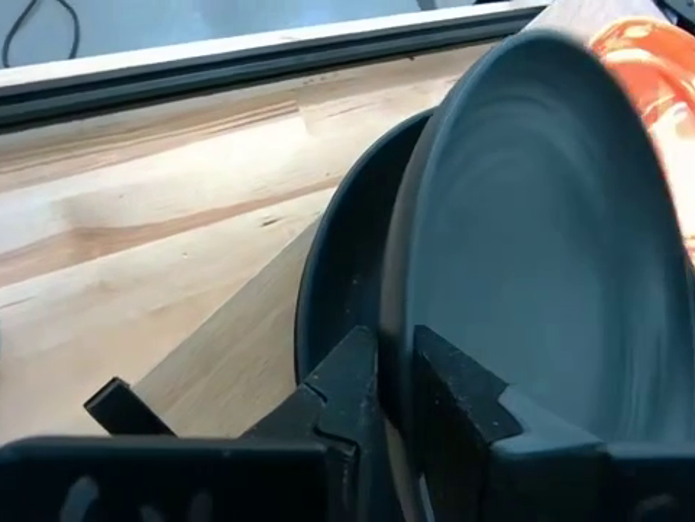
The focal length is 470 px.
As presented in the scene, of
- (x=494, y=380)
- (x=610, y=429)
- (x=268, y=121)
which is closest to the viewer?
(x=494, y=380)

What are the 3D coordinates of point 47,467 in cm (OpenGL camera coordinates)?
(-2.2, -1.5, -3.4)

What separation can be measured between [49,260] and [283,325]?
198 mm

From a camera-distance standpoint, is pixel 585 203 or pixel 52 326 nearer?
pixel 585 203

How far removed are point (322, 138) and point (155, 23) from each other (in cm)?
121.0

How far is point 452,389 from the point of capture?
0.238 feet

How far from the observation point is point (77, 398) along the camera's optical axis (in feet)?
0.900

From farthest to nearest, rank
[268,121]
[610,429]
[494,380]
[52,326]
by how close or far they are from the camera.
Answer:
[268,121], [52,326], [610,429], [494,380]

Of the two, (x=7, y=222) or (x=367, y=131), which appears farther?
(x=367, y=131)

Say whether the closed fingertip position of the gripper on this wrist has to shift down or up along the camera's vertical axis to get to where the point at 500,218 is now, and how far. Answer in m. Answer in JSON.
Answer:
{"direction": "up", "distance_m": 0.035}

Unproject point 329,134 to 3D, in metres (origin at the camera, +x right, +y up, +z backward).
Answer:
(-0.015, 0.102, -0.380)

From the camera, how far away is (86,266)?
0.295 m

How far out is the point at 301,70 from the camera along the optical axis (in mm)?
385

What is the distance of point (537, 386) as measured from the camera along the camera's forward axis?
0.552 feet

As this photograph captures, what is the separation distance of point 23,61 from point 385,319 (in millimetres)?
1431

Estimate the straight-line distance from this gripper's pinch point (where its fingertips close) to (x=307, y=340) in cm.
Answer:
3.7

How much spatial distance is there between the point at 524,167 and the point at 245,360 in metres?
0.122

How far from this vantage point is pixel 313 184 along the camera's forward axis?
36.3cm

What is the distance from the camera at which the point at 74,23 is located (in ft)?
4.050

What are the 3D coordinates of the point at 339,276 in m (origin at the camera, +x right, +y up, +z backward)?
(-0.002, -0.005, -0.147)

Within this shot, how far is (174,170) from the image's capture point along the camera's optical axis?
33.0 cm

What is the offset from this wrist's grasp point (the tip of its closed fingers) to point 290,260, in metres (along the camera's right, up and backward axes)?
(-0.034, 0.020, -0.073)

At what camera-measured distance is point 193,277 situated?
0.314 m

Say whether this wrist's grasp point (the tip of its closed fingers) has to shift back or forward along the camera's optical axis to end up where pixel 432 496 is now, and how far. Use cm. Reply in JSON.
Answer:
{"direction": "back", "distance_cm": 2.7}

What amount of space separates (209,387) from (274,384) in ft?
0.073

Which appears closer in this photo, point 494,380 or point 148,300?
point 494,380
